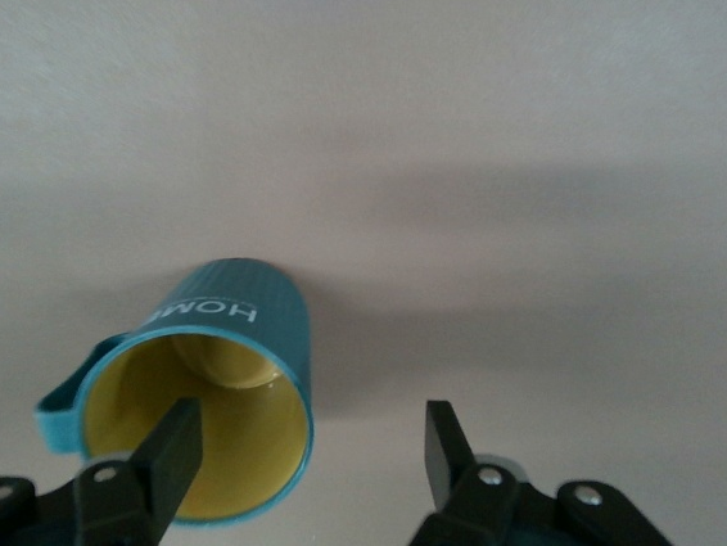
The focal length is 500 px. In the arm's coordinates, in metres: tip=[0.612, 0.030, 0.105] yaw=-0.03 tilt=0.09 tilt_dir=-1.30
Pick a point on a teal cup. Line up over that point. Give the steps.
Teal cup: at (111, 398)
Going straight down, the gripper lands at: (322, 311)
Error right in the picture: about -0.084 m
Error up in the picture: about -0.011 m
Picture right, in the arm's axes = (cos(yaw), sin(yaw)) = (cos(-0.03), sin(-0.03)) = (1.000, -0.030)
Picture up, in the arm's axes = (-sin(yaw), cos(yaw)) = (0.030, 1.000)
Move = error right * picture right + error up * picture up = -0.084 * (1.000, -0.030) + (-0.011) * (0.030, 1.000) = (-0.084, -0.008) m
Target = tip + move = (0.612, 0.030) + (-0.084, -0.008) = (0.528, 0.022) m
Distance to move = sqrt((-0.084)^2 + (-0.008)^2) = 0.084 m
Lined up to begin with (within 0.02 m)? 0.084 >= 0.02, so no
